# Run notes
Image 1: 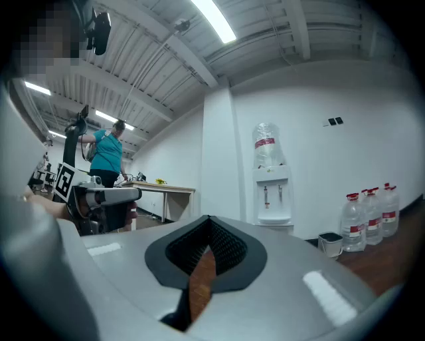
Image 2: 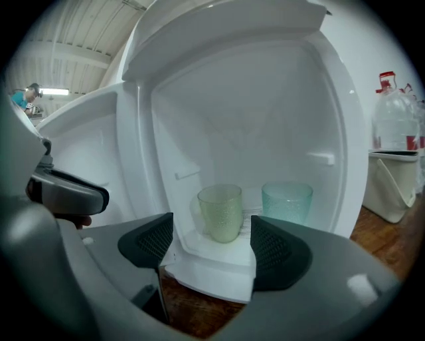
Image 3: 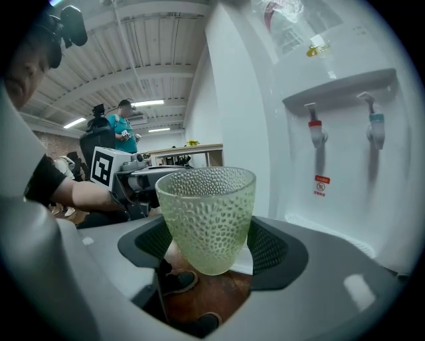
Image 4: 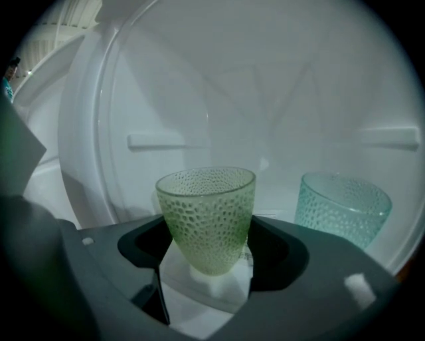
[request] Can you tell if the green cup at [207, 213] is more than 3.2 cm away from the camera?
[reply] yes
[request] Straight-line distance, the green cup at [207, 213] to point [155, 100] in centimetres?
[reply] 12 cm
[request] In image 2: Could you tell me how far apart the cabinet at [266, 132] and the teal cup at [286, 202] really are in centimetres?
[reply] 17 cm
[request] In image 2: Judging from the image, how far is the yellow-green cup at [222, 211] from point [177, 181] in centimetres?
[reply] 9 cm
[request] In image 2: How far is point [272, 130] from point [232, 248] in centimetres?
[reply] 27 cm
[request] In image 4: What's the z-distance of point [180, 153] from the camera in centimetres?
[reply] 13 cm
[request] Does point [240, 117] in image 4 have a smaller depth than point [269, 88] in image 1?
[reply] yes
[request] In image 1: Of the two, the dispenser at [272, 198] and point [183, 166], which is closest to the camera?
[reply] the dispenser at [272, 198]
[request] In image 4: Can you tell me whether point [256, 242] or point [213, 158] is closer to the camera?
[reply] point [256, 242]
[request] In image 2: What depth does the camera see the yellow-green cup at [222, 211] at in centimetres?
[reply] 14 cm
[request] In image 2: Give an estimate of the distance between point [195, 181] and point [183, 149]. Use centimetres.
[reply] 7 cm
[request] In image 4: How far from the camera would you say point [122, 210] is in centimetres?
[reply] 7 cm
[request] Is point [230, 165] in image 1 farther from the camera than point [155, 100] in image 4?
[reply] yes
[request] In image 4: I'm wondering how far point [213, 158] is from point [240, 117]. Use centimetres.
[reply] 9 cm
